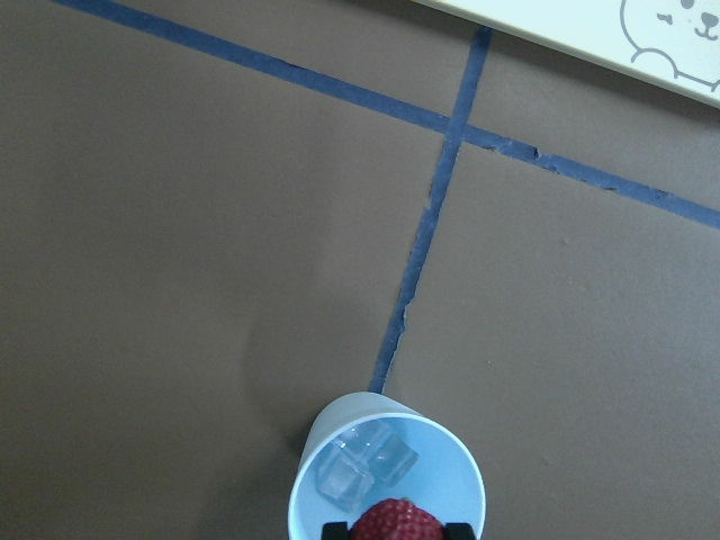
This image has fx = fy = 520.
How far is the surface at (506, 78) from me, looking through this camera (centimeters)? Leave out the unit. 29.2
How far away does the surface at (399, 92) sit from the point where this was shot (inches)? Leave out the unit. 11.2
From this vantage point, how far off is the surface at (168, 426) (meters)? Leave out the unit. 0.271
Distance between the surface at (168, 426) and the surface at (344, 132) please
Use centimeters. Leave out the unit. 18.1
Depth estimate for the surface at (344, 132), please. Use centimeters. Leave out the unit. 28.1
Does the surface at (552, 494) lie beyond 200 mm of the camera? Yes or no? yes
